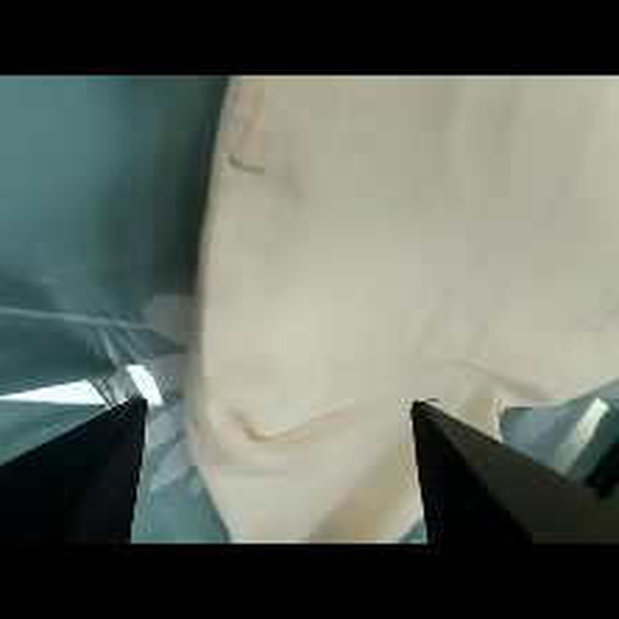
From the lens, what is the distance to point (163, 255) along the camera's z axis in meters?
0.176

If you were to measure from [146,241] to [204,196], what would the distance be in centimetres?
1.9

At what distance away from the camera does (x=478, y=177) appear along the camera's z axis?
0.258 metres

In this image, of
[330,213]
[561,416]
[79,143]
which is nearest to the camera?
[79,143]

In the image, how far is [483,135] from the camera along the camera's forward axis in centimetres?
24.6

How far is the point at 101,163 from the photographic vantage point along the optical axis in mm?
151

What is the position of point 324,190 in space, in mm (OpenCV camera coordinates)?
(5, -36, 203)

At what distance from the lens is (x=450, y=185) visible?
24.8 cm

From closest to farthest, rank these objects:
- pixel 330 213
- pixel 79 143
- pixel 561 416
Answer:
1. pixel 79 143
2. pixel 330 213
3. pixel 561 416

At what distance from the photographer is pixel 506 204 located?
284mm

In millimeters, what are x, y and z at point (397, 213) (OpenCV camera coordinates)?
(30, -33, 234)

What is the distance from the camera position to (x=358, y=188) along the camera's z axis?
213mm

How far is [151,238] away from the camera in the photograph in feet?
0.559

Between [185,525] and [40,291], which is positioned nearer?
[40,291]

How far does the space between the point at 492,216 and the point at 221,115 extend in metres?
0.152

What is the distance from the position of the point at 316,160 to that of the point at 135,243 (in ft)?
0.194

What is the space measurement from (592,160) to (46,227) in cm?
25.8

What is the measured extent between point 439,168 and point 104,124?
0.423ft

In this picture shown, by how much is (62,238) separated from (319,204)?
8.0 cm

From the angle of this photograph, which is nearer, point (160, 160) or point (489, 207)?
point (160, 160)

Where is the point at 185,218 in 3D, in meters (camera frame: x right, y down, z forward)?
(-0.032, -0.024, 0.174)

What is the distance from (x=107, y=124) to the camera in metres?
0.147
